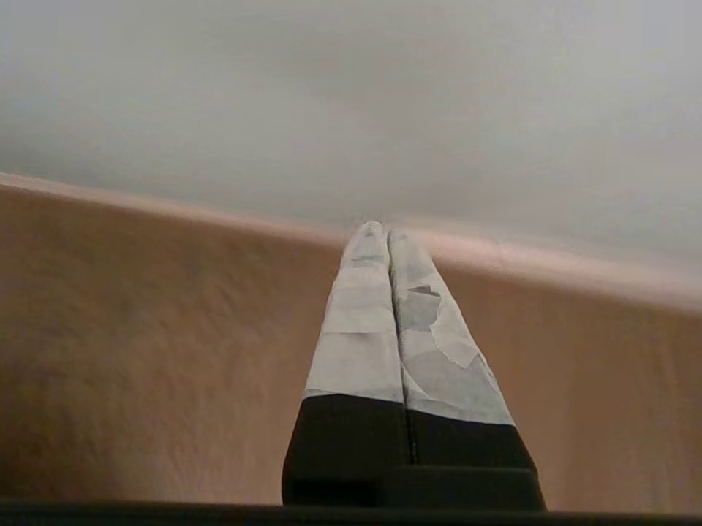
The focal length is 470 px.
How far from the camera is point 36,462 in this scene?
743 mm

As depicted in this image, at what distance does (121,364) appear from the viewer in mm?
798

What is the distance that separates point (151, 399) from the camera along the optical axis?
0.813m

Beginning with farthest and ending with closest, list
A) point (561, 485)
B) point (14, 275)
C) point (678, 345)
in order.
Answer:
point (678, 345), point (561, 485), point (14, 275)

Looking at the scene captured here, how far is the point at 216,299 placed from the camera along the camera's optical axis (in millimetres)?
863

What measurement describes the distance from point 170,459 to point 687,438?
1251mm

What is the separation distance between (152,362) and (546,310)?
0.888 m

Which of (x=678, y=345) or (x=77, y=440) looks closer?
(x=77, y=440)

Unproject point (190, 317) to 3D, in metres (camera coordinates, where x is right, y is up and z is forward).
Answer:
(-0.292, -0.099, 0.845)

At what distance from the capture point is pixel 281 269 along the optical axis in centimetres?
90.9

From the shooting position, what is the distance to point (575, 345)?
1159mm

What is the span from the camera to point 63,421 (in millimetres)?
762

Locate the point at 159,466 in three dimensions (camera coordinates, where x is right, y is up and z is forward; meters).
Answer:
(-0.336, -0.358, 0.809)

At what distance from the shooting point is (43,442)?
74.9cm

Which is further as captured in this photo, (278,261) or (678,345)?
(678,345)

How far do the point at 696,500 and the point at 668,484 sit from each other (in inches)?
3.30

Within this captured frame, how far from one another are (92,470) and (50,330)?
245 millimetres
